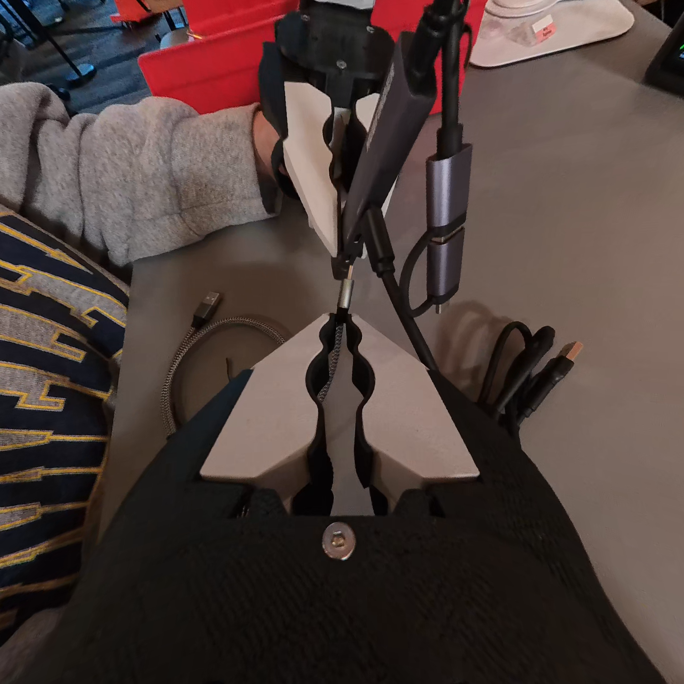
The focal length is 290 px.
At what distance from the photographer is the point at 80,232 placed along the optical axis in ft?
0.864

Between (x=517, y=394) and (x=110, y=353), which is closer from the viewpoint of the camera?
(x=517, y=394)

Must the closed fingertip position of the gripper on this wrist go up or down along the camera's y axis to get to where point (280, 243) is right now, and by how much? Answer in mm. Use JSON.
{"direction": "up", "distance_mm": 77}

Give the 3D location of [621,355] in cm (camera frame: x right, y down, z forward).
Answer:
(17.7, 0.8, 18.2)

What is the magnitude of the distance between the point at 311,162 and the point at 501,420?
17.4cm

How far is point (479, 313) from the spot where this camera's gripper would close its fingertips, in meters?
0.114

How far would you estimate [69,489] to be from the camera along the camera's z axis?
201mm

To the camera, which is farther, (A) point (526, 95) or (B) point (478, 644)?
(A) point (526, 95)

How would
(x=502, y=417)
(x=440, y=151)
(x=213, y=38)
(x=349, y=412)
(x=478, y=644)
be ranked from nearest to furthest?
(x=478, y=644)
(x=440, y=151)
(x=502, y=417)
(x=349, y=412)
(x=213, y=38)

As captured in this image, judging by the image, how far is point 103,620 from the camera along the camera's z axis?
44mm

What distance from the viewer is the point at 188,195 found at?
0.253 metres

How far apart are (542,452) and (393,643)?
0.172 m

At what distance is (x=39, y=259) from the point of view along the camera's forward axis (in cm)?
21.0

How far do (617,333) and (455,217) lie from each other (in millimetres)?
176

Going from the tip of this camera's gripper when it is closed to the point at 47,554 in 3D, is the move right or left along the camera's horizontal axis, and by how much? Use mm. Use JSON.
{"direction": "left", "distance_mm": 190}

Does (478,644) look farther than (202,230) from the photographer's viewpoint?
No

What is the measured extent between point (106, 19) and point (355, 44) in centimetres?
418.6

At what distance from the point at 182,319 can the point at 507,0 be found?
1.654 ft

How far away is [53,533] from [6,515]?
0.105 ft

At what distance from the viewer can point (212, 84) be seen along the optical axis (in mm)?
250

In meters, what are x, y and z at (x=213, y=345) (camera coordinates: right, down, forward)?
(-0.105, 0.003, 0.235)

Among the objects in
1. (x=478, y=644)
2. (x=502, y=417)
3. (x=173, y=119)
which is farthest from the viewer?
(x=173, y=119)

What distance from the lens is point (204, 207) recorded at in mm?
260

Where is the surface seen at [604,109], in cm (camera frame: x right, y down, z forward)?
(23.9, -21.2, 26.1)

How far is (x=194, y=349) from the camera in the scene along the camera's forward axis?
237 millimetres

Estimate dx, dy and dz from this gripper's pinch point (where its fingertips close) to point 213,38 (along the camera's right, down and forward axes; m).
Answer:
(-0.097, -0.218, 0.065)

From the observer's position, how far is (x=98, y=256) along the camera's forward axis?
0.924 ft
